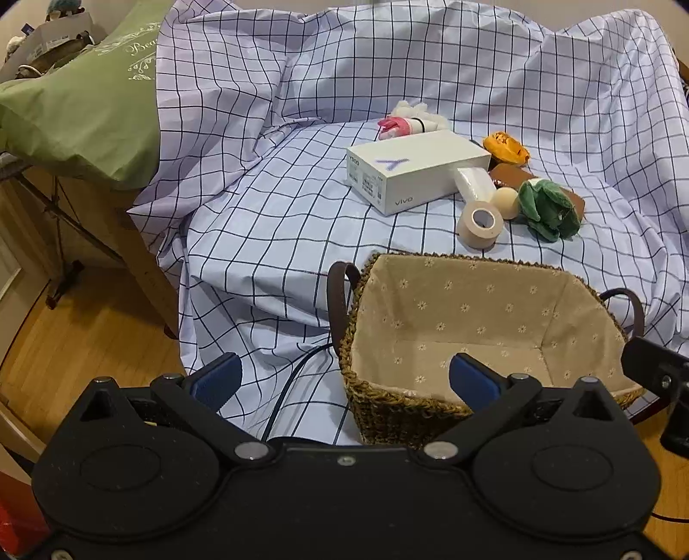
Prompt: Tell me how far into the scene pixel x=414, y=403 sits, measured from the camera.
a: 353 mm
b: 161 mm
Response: b: 161 mm

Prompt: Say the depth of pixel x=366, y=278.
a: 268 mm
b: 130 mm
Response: a: 268 mm

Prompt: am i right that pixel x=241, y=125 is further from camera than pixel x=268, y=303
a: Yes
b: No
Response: a: Yes

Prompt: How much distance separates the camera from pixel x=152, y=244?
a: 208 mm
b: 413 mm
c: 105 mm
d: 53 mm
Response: b: 413 mm

